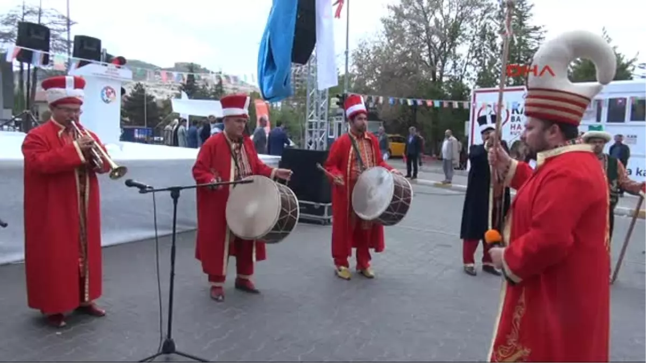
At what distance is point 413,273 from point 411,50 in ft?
103

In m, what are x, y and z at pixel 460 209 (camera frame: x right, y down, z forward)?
(2.96, 0.60, 12.81)

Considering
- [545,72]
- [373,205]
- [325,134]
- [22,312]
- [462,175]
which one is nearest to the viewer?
[545,72]

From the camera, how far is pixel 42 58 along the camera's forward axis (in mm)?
12312

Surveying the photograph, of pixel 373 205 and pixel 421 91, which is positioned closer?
pixel 373 205

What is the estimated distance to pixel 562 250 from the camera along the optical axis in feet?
7.61

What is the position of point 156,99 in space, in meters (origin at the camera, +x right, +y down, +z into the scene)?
(-16.71, -8.26, 59.66)

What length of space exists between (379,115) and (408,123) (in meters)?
1.96

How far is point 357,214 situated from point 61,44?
23415 millimetres

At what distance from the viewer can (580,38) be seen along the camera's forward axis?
2.58 m

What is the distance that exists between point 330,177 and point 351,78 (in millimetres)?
33487

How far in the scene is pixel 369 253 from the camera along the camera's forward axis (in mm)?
6508

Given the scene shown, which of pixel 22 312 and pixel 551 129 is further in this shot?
pixel 22 312

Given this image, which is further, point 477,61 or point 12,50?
point 477,61

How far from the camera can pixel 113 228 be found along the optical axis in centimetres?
770

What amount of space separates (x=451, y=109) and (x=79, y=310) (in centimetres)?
3308

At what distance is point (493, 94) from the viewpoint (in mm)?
17906

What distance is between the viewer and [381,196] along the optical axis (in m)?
5.93

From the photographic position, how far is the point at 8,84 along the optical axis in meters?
16.4

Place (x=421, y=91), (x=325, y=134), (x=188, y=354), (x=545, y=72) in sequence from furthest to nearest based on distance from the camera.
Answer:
(x=421, y=91) > (x=325, y=134) > (x=188, y=354) > (x=545, y=72)

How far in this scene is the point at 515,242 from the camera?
246cm

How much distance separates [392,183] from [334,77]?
2.91m

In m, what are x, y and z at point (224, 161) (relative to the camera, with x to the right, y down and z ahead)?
(-0.90, -0.18, 5.39)
